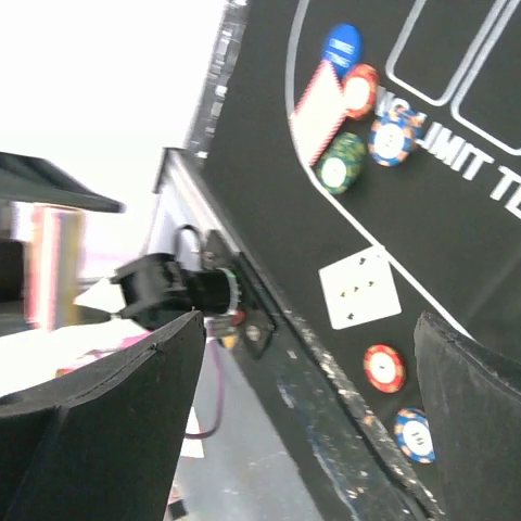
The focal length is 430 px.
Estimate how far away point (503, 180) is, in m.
0.298
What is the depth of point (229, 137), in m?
0.579
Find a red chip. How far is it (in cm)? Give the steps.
Pixel: (384, 368)
Endpoints: (384, 345), (384, 392)
Apparent size = 392 - 345 = 47 px
Real size ~ 4.2 cm
Distance = focal length * real size / apparent size = 430 * 4.2 / 47 = 38.4 cm
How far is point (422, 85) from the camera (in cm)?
34.4
